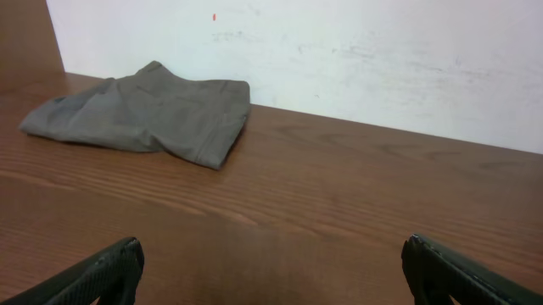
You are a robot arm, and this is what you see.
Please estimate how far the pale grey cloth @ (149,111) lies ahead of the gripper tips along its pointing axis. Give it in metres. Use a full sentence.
The gripper's remaining advance to be level with the pale grey cloth @ (149,111) is 0.377 metres.

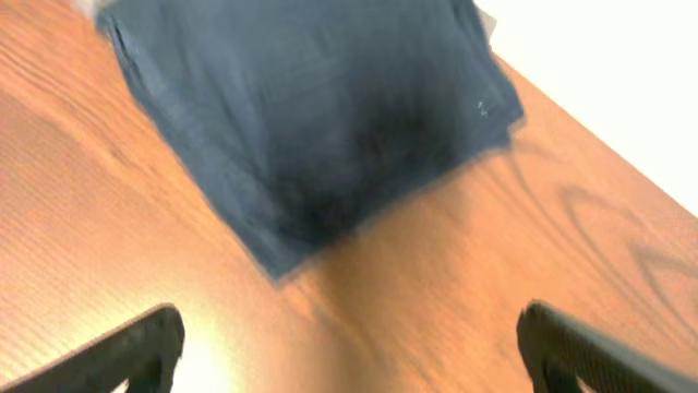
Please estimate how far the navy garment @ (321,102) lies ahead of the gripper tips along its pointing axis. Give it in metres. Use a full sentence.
The gripper's remaining advance to be level with the navy garment @ (321,102) is 0.222 metres.

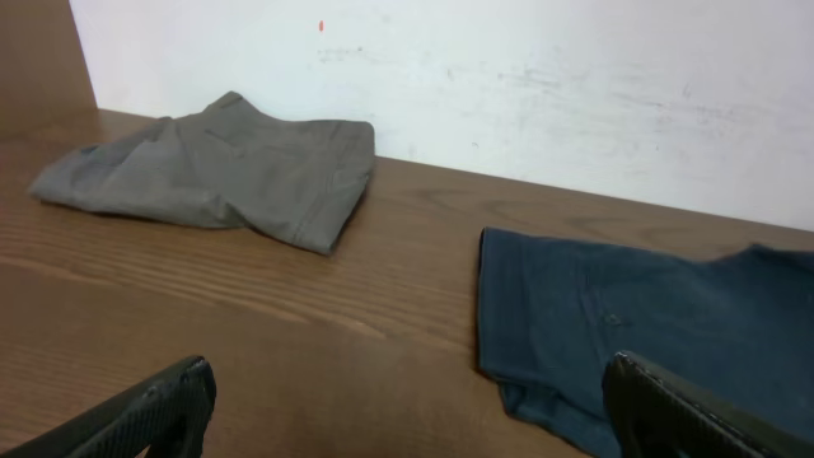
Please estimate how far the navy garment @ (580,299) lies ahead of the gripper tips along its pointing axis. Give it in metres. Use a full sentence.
The gripper's remaining advance to be level with the navy garment @ (580,299) is 0.231 metres.

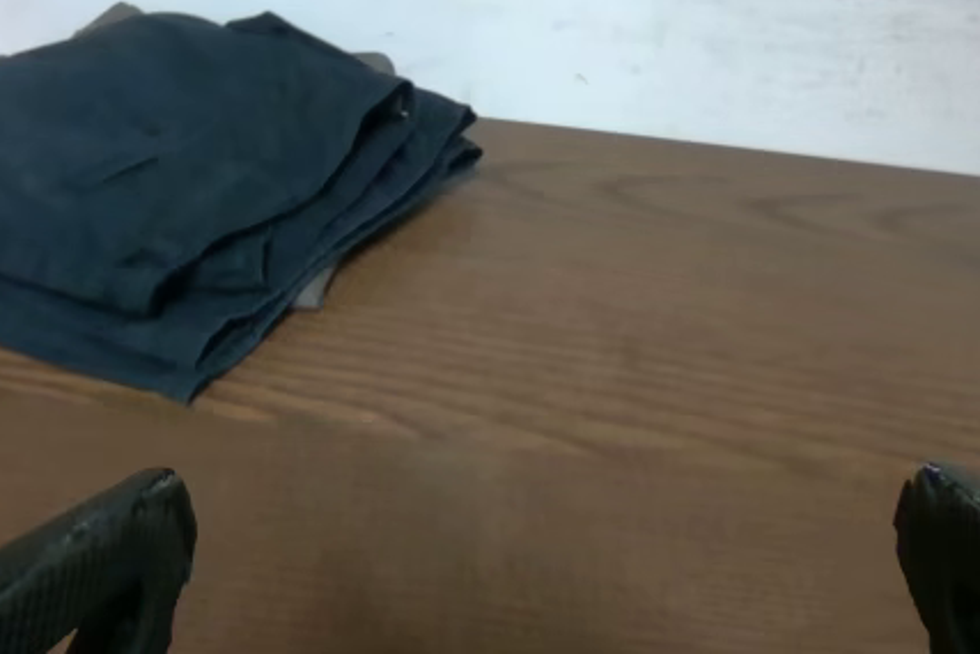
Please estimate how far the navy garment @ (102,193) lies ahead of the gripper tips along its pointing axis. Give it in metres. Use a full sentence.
The gripper's remaining advance to be level with the navy garment @ (102,193) is 0.276 metres.

